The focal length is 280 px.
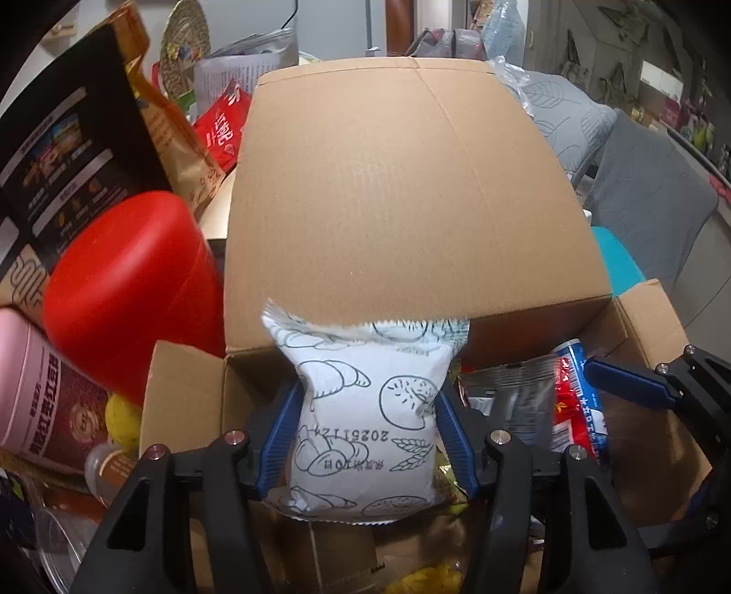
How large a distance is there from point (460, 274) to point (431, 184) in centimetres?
5.4

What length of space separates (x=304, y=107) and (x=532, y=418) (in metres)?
0.259

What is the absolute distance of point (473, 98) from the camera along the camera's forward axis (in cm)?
16.5

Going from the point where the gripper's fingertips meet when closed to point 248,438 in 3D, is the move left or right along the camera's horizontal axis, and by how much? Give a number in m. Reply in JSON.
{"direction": "left", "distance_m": 0.035}

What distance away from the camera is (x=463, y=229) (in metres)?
0.136

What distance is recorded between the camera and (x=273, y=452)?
7.4cm

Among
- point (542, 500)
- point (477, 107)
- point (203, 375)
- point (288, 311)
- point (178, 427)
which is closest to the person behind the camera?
point (542, 500)

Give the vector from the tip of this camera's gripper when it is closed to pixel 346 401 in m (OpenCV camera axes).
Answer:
(-0.005, -0.007, -0.049)

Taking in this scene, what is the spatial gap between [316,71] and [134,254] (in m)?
0.213

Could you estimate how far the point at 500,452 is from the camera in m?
0.067

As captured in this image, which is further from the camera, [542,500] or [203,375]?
[203,375]

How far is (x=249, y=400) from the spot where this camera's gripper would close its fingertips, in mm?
63

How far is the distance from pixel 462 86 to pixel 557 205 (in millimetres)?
130

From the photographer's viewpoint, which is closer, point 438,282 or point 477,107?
point 438,282

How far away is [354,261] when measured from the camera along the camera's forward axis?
13.0 cm

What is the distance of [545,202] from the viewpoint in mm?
142

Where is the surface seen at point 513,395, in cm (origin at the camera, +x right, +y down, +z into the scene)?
(9.5, 5.5, 15.4)

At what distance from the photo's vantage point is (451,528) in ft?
0.432

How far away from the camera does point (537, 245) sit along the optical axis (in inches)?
5.32

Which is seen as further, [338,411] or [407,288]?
[407,288]

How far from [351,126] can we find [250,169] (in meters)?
0.069

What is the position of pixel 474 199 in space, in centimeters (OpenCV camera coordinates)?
(6.2, -6.1, 14.0)

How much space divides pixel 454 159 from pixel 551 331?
127 mm

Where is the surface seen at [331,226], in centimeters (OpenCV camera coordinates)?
(-1.6, -4.1, 13.4)

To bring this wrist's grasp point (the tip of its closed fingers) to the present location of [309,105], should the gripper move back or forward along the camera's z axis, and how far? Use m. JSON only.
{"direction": "forward", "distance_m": 0.028}

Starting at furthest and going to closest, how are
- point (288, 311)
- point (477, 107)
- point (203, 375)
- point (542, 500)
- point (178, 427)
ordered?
point (477, 107), point (288, 311), point (203, 375), point (178, 427), point (542, 500)

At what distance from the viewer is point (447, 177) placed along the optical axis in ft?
0.470
